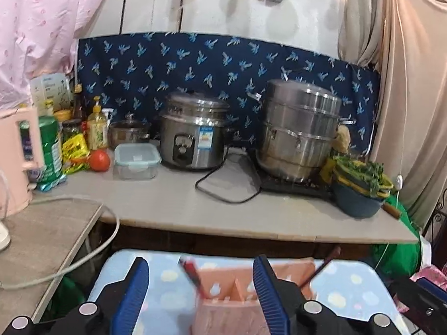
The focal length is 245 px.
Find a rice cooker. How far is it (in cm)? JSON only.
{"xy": [193, 137], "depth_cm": 78.4}
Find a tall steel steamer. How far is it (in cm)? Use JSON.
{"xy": [298, 129], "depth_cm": 68.9}
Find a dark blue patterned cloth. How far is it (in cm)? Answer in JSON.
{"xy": [199, 61], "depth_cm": 92.0}
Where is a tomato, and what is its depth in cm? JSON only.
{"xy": [99, 160], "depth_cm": 77.0}
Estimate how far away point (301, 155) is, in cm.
71.9
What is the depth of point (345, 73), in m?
0.892
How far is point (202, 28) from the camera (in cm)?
94.0
